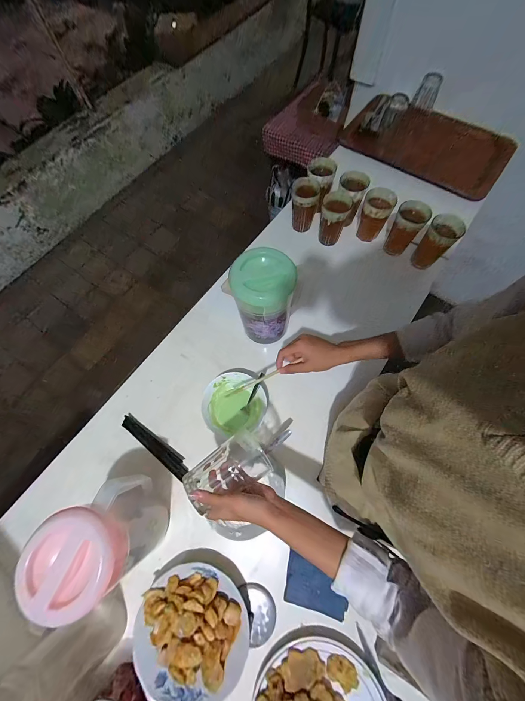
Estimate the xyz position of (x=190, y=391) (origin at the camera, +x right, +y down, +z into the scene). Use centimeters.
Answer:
(-19.2, 11.0, 69.3)

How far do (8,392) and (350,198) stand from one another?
79.79 inches

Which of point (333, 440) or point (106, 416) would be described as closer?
point (333, 440)

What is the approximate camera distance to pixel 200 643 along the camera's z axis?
0.43m

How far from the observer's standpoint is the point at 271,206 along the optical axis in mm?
1556

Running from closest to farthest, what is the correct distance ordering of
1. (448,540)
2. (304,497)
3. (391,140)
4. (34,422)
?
(448,540) → (304,497) → (391,140) → (34,422)

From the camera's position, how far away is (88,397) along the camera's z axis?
1646 mm

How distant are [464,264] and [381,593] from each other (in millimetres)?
1312

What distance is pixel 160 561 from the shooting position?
532mm

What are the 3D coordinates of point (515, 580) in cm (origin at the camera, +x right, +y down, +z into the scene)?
(14.9, 13.6, 15.4)

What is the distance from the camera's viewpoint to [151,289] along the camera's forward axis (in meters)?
1.82

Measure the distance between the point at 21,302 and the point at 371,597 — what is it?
2267 millimetres

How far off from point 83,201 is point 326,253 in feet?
6.38

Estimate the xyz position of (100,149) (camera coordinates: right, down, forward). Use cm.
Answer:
(-111.9, -138.7, 180.3)

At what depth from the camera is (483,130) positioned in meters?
0.95

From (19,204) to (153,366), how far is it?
1.68m

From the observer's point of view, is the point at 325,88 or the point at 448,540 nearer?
the point at 448,540

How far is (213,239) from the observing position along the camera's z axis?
1817mm

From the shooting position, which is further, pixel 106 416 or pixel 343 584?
pixel 106 416

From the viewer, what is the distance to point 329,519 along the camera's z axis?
540 mm

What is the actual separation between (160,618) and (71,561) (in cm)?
22.7

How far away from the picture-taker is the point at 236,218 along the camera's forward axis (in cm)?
171.4

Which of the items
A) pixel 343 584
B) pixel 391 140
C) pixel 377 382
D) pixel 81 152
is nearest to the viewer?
pixel 343 584
